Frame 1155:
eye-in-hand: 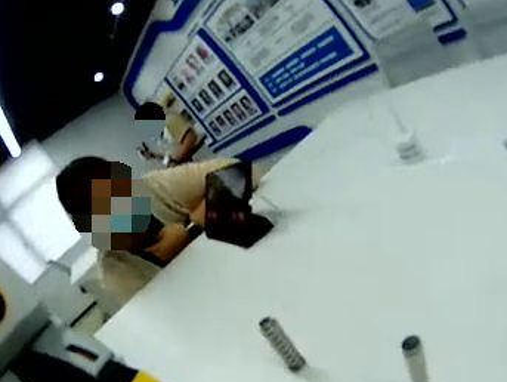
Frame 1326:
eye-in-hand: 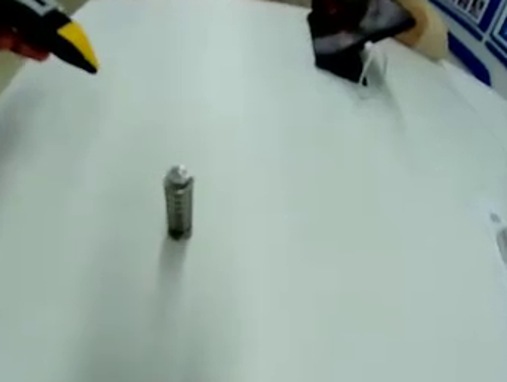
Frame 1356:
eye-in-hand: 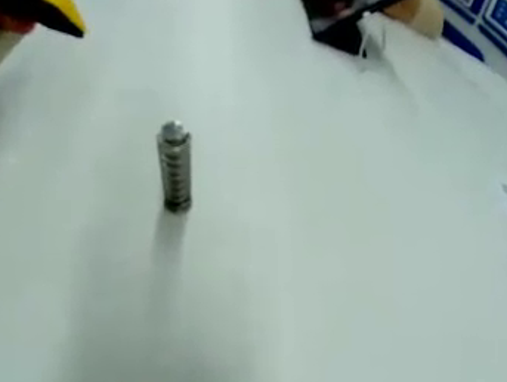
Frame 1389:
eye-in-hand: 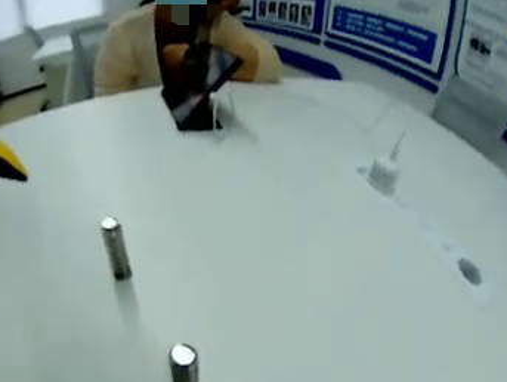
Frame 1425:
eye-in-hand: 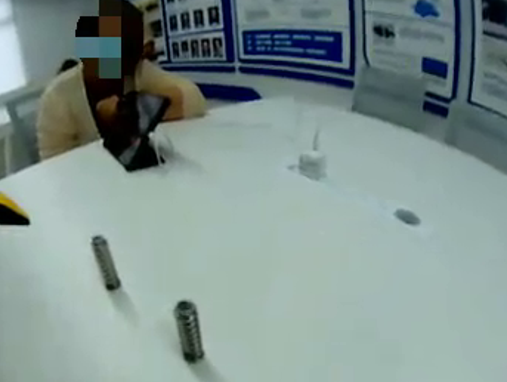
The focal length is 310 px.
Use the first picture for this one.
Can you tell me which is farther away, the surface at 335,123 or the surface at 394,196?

The surface at 335,123.

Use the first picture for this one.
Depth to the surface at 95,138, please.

4163 mm.

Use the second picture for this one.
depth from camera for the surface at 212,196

221 mm.

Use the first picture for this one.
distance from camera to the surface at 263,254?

464 mm.

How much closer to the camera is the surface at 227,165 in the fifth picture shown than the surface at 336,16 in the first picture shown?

1390 mm.

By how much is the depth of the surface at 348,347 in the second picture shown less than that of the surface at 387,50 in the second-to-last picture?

1891 mm.

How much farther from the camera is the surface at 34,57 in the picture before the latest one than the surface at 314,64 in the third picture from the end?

1194 mm.

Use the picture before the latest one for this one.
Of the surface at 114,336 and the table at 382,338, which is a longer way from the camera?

The table at 382,338.

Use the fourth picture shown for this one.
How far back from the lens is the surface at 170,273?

247 mm.

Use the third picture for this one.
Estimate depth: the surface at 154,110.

225 mm.

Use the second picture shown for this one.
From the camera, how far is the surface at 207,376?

146 mm.

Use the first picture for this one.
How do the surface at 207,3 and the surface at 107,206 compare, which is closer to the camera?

The surface at 107,206.

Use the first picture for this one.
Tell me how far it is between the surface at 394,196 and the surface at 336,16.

2042 mm.

